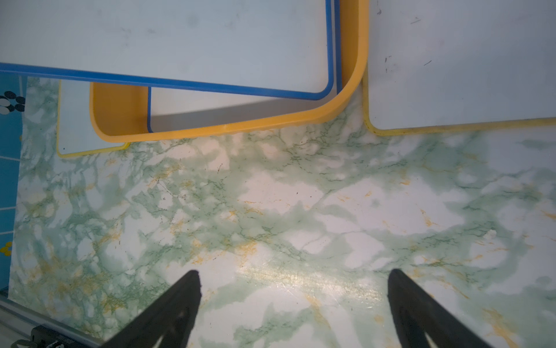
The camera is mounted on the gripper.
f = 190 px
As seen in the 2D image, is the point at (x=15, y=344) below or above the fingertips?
Below
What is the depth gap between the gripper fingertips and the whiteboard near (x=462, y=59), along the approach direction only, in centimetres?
15.8
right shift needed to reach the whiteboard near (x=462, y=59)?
Yes
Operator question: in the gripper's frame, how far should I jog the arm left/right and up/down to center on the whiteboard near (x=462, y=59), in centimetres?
17.3 right / 9.4 up
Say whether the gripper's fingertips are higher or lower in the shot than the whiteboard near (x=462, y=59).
Lower
